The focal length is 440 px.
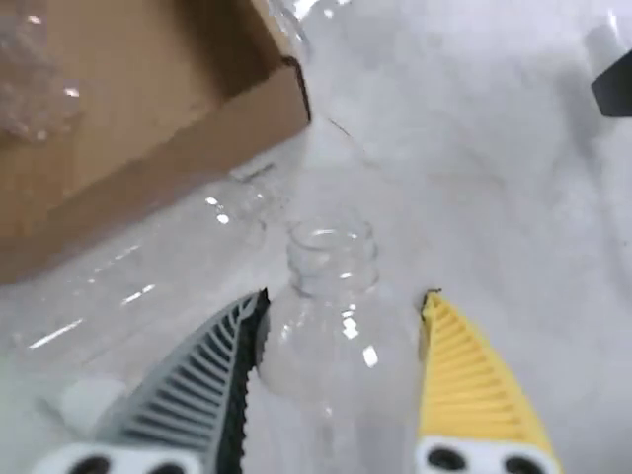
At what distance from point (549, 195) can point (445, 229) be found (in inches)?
1.77

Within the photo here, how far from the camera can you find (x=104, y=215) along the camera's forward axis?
18.7 centimetres

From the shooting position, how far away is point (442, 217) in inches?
7.49

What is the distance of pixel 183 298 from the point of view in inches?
7.77

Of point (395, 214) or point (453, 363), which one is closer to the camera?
point (453, 363)

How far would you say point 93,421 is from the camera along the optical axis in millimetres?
193

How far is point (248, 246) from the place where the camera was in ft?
0.65

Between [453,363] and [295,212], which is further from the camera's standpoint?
[295,212]

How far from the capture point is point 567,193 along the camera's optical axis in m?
0.19

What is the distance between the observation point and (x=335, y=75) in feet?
0.68

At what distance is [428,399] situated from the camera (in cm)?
9.0

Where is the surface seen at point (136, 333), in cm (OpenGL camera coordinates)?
(-7.9, -4.1, -19.6)

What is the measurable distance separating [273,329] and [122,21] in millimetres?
194

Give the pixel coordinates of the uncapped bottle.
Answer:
(336,355)

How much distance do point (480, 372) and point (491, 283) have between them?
97 mm

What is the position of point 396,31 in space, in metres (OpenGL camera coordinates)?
(0.037, 0.096, -0.207)

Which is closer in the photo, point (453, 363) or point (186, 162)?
point (453, 363)

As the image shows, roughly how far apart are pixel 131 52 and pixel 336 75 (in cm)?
10.5
